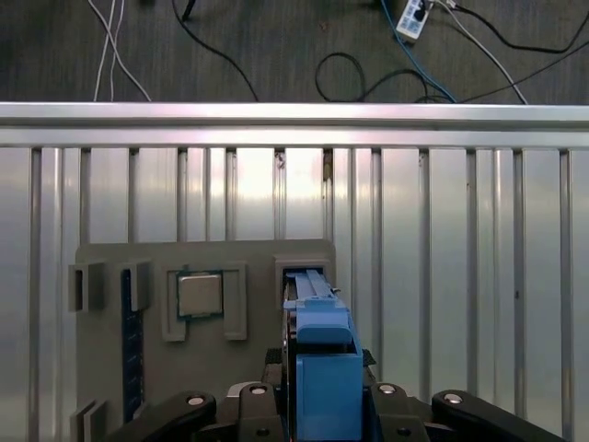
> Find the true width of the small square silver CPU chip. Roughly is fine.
3 centimetres
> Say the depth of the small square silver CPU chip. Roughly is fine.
28 centimetres
